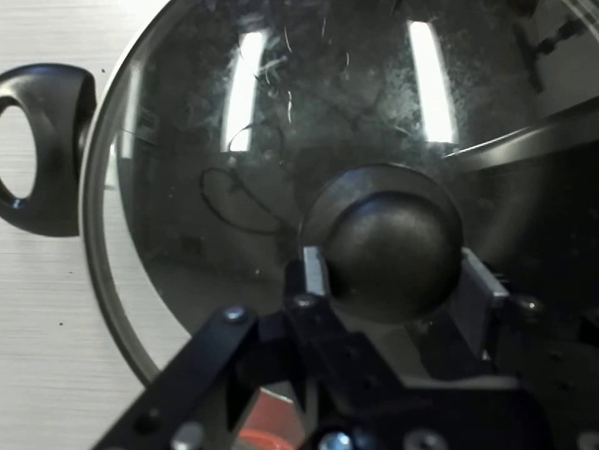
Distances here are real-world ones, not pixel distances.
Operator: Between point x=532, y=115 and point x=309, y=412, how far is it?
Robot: 159 millimeters
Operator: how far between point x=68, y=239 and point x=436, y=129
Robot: 278 millimeters
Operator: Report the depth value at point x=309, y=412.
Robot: 112 millimeters
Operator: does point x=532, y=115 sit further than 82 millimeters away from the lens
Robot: Yes
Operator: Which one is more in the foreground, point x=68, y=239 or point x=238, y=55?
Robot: Point x=238, y=55
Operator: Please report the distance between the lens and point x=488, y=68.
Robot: 193 millimeters
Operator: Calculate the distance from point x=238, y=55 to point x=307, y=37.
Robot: 31 millimeters
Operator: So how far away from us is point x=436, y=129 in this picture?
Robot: 199 millimeters
